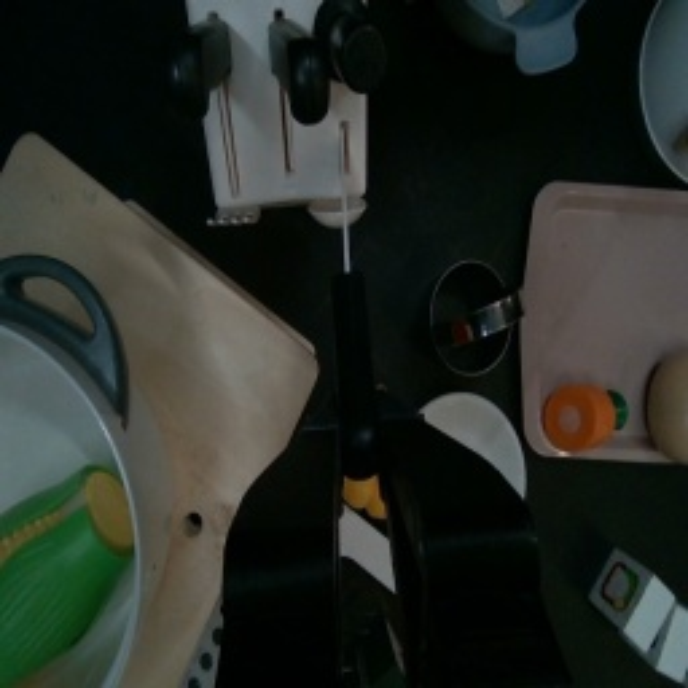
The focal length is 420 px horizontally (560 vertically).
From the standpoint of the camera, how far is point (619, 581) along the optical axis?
30.7 centimetres

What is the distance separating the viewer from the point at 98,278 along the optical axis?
0.180 meters

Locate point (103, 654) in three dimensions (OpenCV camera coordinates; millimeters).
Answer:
(-91, 90, 162)

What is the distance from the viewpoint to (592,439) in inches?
11.24

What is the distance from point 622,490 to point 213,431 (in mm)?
313

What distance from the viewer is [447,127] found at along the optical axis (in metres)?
0.303

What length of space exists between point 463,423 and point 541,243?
114 mm

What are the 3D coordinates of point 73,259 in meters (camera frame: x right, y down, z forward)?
(-0.114, -0.029, 0.179)

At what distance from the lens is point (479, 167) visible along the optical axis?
306 millimetres

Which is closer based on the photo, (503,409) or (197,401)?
(197,401)

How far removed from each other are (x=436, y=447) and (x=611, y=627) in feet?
1.090

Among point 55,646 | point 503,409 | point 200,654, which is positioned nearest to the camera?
point 55,646

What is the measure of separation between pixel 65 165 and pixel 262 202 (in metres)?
0.084

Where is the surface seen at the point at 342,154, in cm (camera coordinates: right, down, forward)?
(0.2, -6.5, 18.9)

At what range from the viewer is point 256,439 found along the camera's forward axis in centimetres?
18.8

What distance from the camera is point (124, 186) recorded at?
0.287 meters

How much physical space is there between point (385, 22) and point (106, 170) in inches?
8.32

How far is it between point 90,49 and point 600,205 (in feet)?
1.227

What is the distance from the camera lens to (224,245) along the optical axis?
29.3 cm

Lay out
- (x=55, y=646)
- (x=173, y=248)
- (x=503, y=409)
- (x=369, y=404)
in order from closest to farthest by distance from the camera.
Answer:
(x=369, y=404) → (x=55, y=646) → (x=173, y=248) → (x=503, y=409)

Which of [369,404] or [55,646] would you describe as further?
[55,646]

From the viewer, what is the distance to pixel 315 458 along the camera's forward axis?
3.86 inches

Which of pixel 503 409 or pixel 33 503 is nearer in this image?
pixel 33 503
